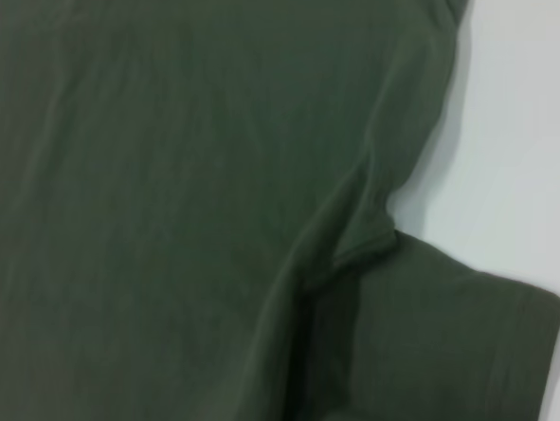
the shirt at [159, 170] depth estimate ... 327 mm
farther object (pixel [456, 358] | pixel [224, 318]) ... Pixel [224, 318]
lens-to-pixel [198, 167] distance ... 318 mm
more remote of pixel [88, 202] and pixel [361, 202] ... Pixel [88, 202]
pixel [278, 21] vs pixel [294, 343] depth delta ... 106 mm
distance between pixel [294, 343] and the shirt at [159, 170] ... 133 mm
